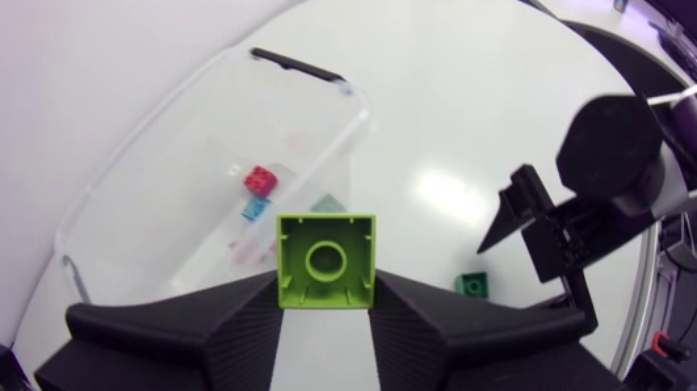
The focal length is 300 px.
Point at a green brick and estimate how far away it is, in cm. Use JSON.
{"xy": [324, 240], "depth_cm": 9.9}
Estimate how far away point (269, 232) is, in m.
0.177
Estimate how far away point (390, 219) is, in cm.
34.7
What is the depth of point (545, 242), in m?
0.186
